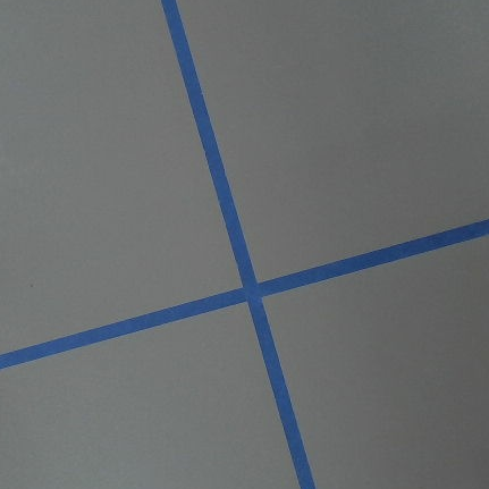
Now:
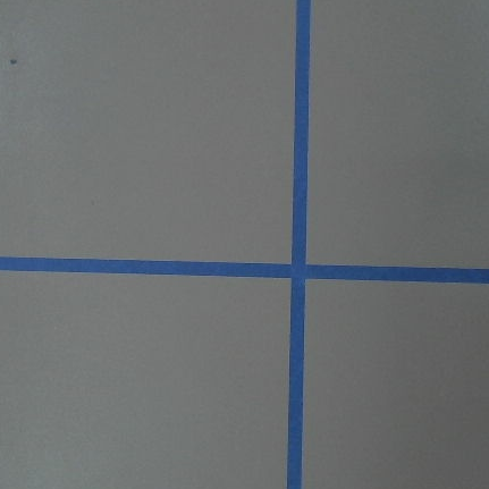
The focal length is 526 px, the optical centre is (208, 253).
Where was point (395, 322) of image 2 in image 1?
[362, 314]
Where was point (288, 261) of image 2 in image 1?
[239, 285]
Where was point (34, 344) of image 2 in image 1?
[19, 441]
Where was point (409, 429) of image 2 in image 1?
[408, 414]
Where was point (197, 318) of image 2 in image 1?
[168, 368]
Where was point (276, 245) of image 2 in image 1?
[222, 273]
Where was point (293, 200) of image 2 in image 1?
[225, 223]
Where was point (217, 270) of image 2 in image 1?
[173, 315]
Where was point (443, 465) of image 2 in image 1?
[452, 440]
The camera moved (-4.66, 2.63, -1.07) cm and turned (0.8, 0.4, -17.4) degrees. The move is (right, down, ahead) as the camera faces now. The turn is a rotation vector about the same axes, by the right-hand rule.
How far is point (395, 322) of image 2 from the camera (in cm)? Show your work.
Same point in image 1: (362, 314)
Lens distortion: small
Corrected for the turn = (362, 314) rotated by (-0.8, -0.4, 17.4) degrees = (332, 364)
Shift in x = 332 - 395 = -63 px
Pixels from centre = 332 - 208 = 124 px
Depth = (focal length * move right - pixels from centre * move ahead) / shift = (526 * (-4.66) - 124 * (-1.07)) / (-63) = (-2451.16 - (-132.68)) / (-63) = -2318.48 / (-63) = 36.8 cm
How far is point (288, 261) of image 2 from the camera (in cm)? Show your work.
Same point in image 1: (239, 285)
Lens distortion: small
Corrected for the turn = (239, 285) rotated by (-0.8, -0.4, 17.4) degrees = (223, 300)
Shift in x = 223 - 288 = -65 px
Pixels from centre = 223 - 208 = 15 px
Depth = (focal length * move right - pixels from centre * move ahead) / shift = (526 * (-4.66) - 15 * (-1.07)) / (-65) = (-2451.16 - (-16.05)) / (-65) = -2435.11 / (-65) = 37.5 cm
